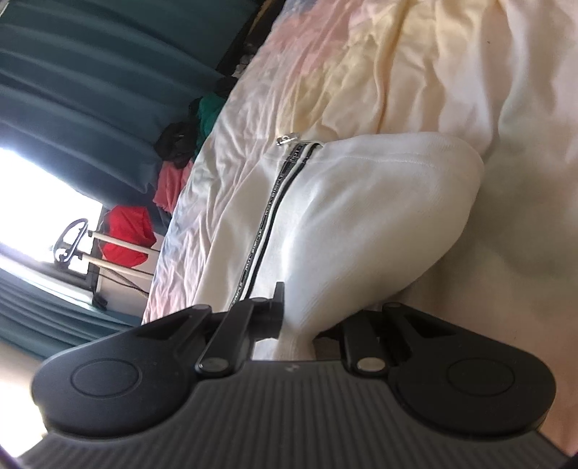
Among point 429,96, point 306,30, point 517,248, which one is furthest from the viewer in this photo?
point 306,30

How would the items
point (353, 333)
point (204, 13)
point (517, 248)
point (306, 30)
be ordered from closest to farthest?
1. point (353, 333)
2. point (517, 248)
3. point (306, 30)
4. point (204, 13)

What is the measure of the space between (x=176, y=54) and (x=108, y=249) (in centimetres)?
119.3

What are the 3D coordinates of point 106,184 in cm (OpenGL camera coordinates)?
(-111.1, 25.5, -128.9)

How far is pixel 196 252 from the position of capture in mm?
446

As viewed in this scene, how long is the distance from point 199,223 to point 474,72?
46.5 cm

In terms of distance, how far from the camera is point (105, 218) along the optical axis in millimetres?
1145

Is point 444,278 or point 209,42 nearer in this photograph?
point 444,278

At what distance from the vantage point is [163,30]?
1182 mm

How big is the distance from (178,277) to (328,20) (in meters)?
0.54

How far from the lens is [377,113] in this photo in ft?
0.67

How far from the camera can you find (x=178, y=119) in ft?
4.70

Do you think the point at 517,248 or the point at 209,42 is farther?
the point at 209,42

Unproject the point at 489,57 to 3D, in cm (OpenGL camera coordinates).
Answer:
(13.4, 11.8, -12.2)

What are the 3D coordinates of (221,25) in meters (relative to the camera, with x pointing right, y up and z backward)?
(-0.481, 1.320, -1.347)

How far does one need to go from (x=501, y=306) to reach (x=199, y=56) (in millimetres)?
1816

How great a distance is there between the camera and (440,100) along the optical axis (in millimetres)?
159

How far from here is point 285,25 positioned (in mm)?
503

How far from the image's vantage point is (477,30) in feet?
0.42

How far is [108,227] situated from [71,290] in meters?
0.88

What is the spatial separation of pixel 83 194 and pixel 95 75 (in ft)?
2.39

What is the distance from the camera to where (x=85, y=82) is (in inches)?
41.39

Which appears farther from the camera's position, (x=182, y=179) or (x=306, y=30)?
(x=182, y=179)
